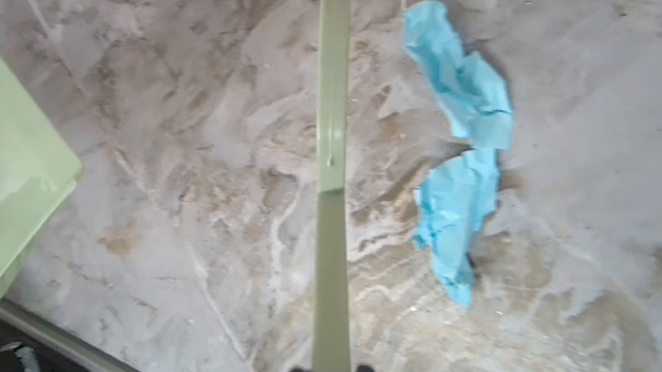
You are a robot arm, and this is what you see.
The light blue scrap at (465, 81) width in mm?
34 mm
How far does the camera sit from the light blue scrap at (465, 81) in mm?
283 mm
How long is the light blue scrap at (465, 81) please in mm?
97 mm
